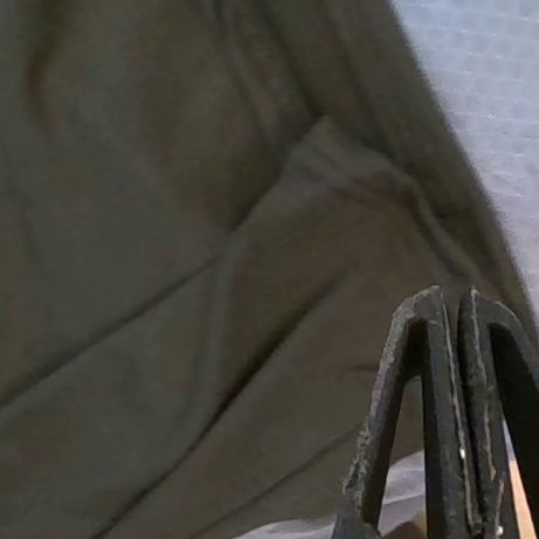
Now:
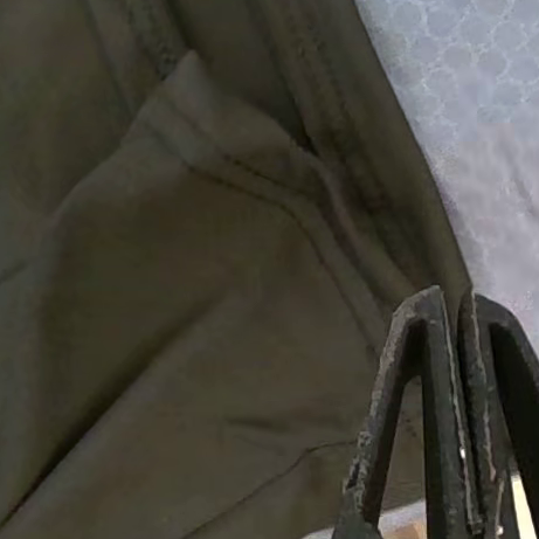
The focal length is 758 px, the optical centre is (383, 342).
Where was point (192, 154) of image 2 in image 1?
[327, 182]
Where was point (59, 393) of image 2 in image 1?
[230, 353]
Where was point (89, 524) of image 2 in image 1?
[249, 449]
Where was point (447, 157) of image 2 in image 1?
[491, 175]
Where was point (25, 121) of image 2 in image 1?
[205, 168]
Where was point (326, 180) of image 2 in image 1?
[414, 193]
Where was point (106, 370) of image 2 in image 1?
[263, 335]
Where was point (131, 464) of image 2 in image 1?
[280, 402]
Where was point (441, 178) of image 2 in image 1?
[488, 189]
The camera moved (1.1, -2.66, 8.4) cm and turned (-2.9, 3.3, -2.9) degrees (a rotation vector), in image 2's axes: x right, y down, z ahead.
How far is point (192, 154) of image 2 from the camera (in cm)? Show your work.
In image 1: (327, 182)
Lens distortion: small
Without the rotation = (327, 182) rotated by (2.9, -3.3, 2.9) degrees = (291, 137)
Shift in x = 291 − 192 = 99 px
Pixels from centre = 291 − 383 = -92 px
Depth = (focal length × move right − pixels from centre × move ahead) / shift = (758 × 1.1 − (-92) × 8.4) / 99 = (833.8 − (-772.8)) / 99 = 1606.6 / 99 = 16.2 cm
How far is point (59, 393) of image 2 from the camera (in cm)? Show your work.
In image 1: (230, 353)
Lens distortion: small
Without the rotation = (230, 353) rotated by (2.9, -3.3, 2.9) degrees = (184, 306)
Shift in x = 184 − 59 = 125 px
Pixels from centre = 184 − 383 = -199 px
Depth = (focal length × move right − pixels from centre × move ahead) / shift = (758 × 1.1 − (-199) × 8.4) / 125 = (833.8 − (-1671.6)) / 125 = 2505.4 / 125 = 20.0 cm
